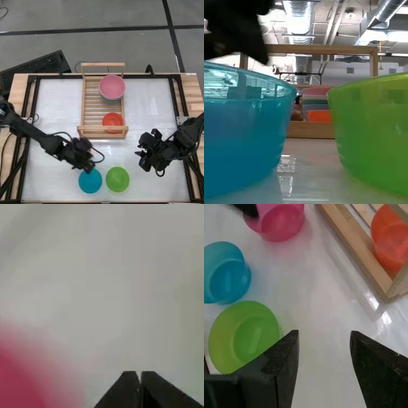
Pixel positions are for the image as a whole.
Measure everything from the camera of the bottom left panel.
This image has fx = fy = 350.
For this image, determine the depth of point <164, 259>. A rough figure will do. Tell me briefly. -> The depth is 244 millimetres.
Give me the range from the camera to point <65, 288>. A rough figure will do. Tell me briefly. -> 217 millimetres or so.
I need to know: is point <65, 371> nearer the camera than point <160, 205> is? -> yes
Looking at this photo, what's the depth of point <179, 335>? A rough figure will do. Tell me briefly. -> That's 236 millimetres.
Depth to point <98, 321>, please. A rough figure will do. Tell me briefly. -> I'd estimate 219 millimetres.
Can you measure point <160, 205> to point <179, 335>? A rough figure will do. Tell me briefly. -> Straight line: 92 millimetres.
